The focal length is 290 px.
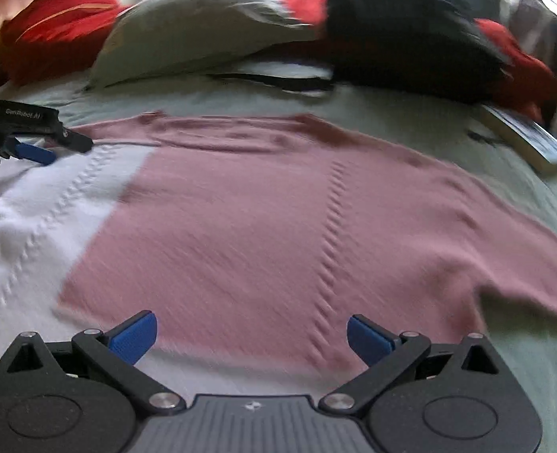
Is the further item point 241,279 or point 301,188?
point 301,188

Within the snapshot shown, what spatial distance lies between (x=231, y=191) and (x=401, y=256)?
137 mm

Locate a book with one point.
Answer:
(530, 140)

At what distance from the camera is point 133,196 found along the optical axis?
22.3 cm

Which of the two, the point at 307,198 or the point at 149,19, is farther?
the point at 149,19

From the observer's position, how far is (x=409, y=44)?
0.363 metres

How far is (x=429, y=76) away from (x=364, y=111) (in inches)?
6.99

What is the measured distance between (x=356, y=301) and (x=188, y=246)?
4.47 inches

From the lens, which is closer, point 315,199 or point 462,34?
point 315,199

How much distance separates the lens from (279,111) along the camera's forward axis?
1.174ft

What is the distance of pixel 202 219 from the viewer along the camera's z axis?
208 millimetres

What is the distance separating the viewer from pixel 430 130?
0.365 meters

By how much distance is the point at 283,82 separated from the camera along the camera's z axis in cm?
41.3

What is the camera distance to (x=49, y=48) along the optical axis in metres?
0.522

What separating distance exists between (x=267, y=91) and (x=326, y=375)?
1.280 feet

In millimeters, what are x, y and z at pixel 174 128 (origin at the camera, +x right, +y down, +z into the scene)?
(-119, -116, 318)

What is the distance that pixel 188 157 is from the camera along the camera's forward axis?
264mm

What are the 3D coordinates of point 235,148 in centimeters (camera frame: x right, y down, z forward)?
(-4.1, -7.6, 27.7)
